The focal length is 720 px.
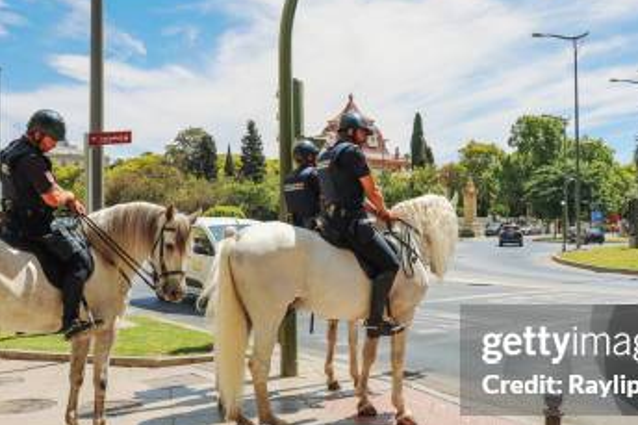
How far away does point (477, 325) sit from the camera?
13.4 meters

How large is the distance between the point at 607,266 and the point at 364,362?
82.7 feet

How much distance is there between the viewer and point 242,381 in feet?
20.9

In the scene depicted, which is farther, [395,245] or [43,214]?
[395,245]

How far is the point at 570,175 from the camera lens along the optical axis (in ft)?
227

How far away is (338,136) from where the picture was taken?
7.06 meters

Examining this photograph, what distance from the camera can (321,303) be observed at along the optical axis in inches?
268

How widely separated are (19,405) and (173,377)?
1.98 metres

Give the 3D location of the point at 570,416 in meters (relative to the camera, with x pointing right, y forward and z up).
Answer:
(2.60, 7.24, -2.11)

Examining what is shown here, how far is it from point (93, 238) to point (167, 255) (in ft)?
2.17

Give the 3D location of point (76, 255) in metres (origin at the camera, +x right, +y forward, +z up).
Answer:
(-2.03, 6.16, -0.36)

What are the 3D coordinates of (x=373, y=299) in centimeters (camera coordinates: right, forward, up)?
(53, 690, -84)

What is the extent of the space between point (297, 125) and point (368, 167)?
2.93 metres

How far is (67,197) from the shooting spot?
5.86 meters

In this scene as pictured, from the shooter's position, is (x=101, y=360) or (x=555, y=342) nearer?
(x=101, y=360)

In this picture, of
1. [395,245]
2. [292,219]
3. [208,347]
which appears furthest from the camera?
[208,347]

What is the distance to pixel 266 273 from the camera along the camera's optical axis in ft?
21.3

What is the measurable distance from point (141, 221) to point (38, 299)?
116cm

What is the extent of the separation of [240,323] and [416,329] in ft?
23.7

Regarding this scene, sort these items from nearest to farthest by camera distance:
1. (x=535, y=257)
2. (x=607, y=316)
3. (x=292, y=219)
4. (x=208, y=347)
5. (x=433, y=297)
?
(x=292, y=219) < (x=208, y=347) < (x=607, y=316) < (x=433, y=297) < (x=535, y=257)

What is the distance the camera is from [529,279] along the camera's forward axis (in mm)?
24038

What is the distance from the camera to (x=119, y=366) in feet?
33.2

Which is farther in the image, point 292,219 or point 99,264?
point 292,219
